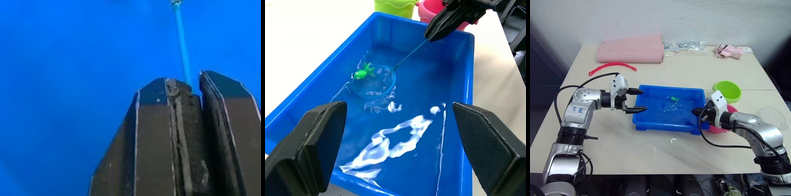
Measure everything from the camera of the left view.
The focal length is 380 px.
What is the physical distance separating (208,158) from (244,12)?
0.418ft

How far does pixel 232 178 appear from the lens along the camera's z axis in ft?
0.196

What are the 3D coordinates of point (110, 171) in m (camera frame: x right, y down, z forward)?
(-0.003, 0.012, 0.065)

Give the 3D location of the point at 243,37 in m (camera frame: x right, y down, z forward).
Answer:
(0.054, -0.029, 0.173)

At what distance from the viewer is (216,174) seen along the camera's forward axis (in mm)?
65

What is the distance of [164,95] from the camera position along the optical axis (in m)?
0.075

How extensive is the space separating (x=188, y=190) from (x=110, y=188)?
1.2 cm

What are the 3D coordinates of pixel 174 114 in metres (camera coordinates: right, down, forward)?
(0.008, 0.003, 0.072)

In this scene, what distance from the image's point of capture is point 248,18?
0.175 metres

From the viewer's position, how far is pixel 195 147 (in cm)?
6.8

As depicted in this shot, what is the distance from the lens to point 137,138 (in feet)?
0.217

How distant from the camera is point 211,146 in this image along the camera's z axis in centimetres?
6.9

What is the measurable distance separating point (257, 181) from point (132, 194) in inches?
0.76

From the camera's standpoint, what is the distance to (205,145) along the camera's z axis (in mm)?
70

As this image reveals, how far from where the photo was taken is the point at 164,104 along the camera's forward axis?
0.072m
